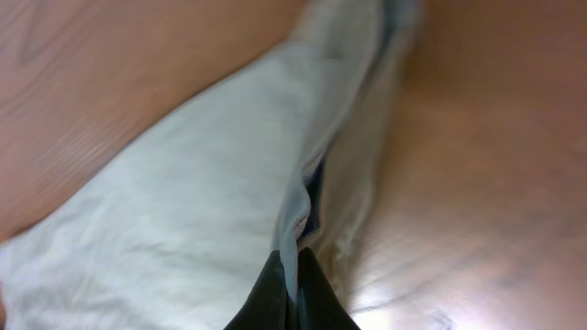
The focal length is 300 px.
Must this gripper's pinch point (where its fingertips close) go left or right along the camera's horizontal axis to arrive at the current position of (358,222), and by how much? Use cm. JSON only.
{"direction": "right", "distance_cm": 4.9}

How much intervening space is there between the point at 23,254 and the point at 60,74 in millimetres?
240

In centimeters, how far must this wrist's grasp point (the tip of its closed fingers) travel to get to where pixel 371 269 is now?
13.9

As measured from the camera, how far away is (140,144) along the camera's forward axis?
29.2cm

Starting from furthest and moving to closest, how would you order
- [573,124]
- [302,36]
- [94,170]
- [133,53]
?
[94,170] → [133,53] → [302,36] → [573,124]

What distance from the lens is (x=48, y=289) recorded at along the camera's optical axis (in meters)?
0.367

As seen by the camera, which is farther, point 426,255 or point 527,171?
point 426,255

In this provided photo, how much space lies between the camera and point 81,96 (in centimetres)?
32.1

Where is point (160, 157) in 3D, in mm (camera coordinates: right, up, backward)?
(-124, 6, -283)

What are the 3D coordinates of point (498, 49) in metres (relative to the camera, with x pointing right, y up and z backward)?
(0.125, 0.069, -0.177)

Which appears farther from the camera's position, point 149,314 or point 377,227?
point 149,314

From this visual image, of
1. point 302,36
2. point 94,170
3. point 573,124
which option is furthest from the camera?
point 94,170

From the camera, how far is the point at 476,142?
7.26 inches

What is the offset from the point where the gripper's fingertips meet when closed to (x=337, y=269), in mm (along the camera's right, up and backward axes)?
(36, -45, -131)

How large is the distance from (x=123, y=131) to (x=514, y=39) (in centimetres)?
33.0

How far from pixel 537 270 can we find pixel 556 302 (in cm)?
2.0

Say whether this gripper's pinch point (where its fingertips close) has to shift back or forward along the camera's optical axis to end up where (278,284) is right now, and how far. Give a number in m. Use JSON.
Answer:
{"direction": "back", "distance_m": 0.025}

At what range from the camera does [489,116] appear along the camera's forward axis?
181 millimetres

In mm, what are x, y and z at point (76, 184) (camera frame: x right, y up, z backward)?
(-242, -24, -334)

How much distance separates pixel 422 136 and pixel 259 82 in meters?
0.130

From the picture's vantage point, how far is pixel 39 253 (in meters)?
0.369

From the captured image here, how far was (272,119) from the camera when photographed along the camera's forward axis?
0.239 meters

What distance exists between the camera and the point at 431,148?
0.194 meters

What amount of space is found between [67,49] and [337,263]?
1.183ft

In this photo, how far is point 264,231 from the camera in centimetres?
24.6

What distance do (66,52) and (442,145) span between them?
0.387 metres

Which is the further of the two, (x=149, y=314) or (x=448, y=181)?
(x=149, y=314)
